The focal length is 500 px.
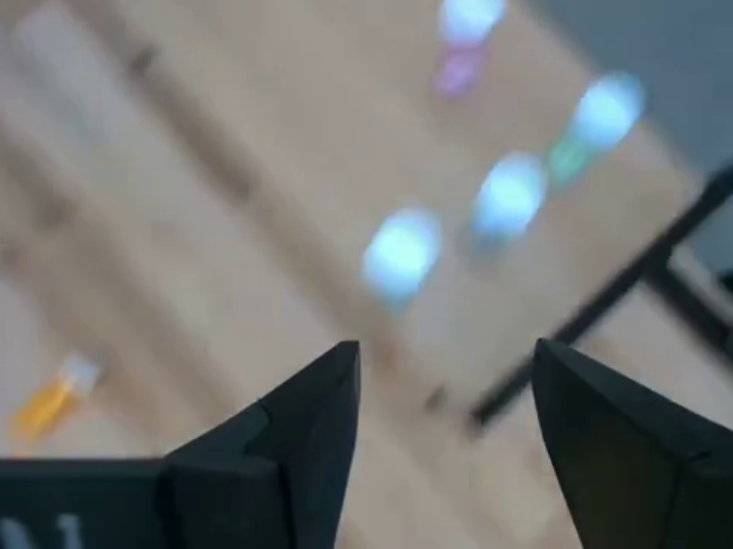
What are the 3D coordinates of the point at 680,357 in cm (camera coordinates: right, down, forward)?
(26.6, 7.0, 39.8)

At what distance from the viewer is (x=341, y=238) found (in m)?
0.427

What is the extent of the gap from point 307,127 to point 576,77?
257 millimetres

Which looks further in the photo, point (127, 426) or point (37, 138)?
point (37, 138)

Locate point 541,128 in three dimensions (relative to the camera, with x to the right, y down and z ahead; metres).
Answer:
(0.161, -0.134, 0.444)

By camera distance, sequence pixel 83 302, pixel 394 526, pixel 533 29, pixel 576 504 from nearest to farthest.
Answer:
1. pixel 576 504
2. pixel 394 526
3. pixel 83 302
4. pixel 533 29

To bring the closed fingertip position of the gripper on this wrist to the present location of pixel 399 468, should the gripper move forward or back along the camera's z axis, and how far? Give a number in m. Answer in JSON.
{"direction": "forward", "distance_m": 0.280}

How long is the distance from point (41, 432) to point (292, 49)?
15.11 inches

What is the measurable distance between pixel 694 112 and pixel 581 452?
1618 mm

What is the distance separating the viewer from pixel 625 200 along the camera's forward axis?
1.406 feet

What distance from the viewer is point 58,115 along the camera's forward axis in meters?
0.454

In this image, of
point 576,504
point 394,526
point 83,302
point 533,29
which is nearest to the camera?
point 576,504

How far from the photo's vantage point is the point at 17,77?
46.2cm

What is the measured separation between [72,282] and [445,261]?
31.0cm

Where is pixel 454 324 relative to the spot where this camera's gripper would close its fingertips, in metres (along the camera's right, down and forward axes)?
(0.056, 0.022, 0.303)

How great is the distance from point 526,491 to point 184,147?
0.408 m

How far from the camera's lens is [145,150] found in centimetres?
44.6

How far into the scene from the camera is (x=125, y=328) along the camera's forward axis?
0.416m

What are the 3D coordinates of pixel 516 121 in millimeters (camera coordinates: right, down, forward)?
(138, -141, 446)

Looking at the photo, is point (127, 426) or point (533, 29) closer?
point (127, 426)

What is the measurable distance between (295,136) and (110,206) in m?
0.168

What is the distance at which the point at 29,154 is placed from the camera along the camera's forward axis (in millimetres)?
448

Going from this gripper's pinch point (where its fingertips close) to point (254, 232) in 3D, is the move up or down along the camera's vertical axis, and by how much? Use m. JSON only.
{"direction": "up", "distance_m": 0.055}

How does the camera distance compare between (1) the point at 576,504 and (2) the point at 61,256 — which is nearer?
(1) the point at 576,504

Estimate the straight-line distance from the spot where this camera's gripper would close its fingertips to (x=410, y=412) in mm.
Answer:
304

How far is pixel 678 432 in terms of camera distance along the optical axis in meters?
0.062

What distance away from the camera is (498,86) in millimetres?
453
